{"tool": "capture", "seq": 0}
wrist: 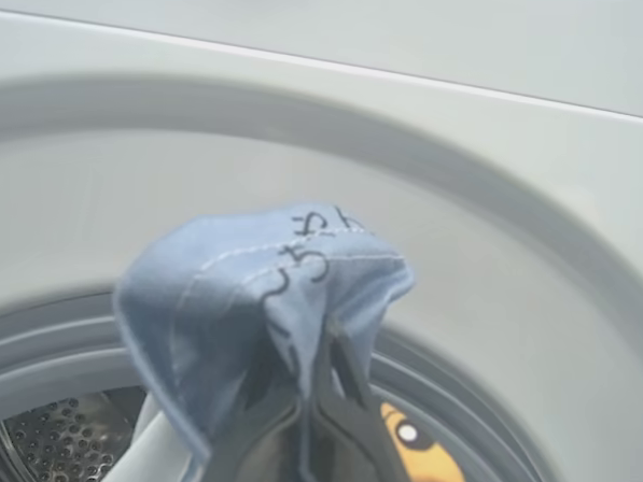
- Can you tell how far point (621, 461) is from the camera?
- approximately 21 cm
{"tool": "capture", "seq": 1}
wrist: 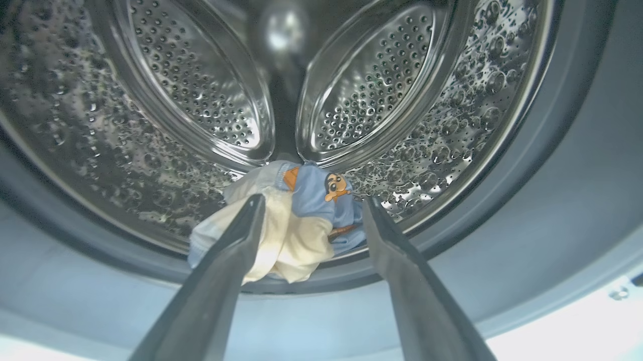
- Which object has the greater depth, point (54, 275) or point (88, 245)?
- point (88, 245)
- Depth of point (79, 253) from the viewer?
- approximately 18 cm
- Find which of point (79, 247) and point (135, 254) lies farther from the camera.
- point (135, 254)
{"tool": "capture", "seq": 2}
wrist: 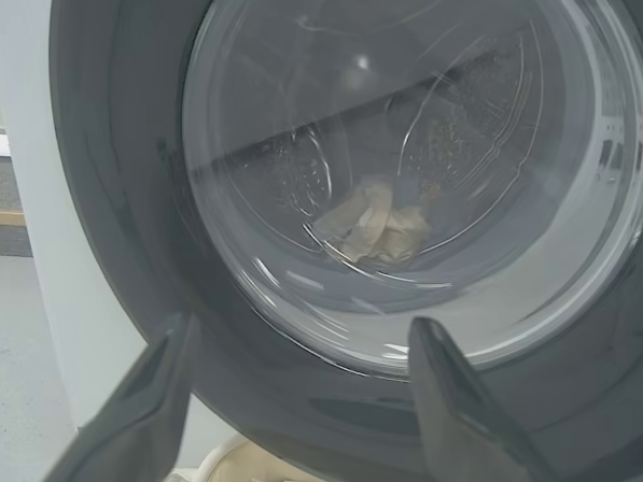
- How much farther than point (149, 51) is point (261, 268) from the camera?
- approximately 10 cm
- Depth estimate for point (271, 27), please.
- approximately 41 cm
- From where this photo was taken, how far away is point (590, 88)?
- approximately 41 cm
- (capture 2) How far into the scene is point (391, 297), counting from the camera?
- approximately 51 cm
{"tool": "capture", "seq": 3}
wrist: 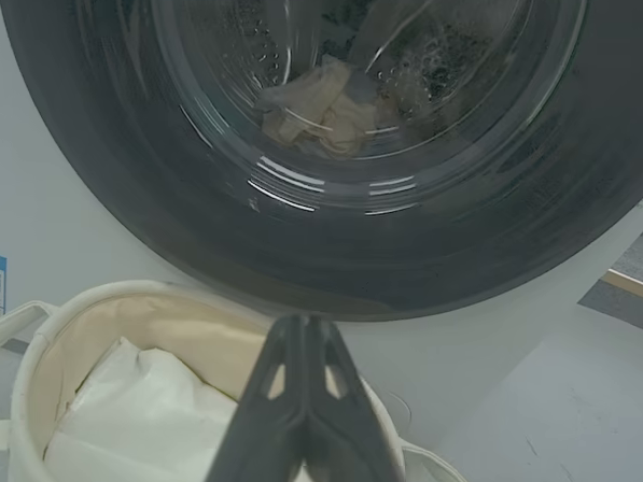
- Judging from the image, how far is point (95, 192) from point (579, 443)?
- approximately 85 cm
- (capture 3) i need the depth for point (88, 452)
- approximately 48 cm
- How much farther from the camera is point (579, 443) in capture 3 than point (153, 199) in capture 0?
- 71 cm
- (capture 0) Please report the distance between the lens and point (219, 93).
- approximately 16 cm
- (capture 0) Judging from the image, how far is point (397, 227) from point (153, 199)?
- approximately 8 cm
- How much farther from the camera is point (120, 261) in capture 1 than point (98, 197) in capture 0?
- 3 cm
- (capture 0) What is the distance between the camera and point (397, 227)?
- approximately 18 cm
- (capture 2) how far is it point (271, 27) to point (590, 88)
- approximately 24 cm
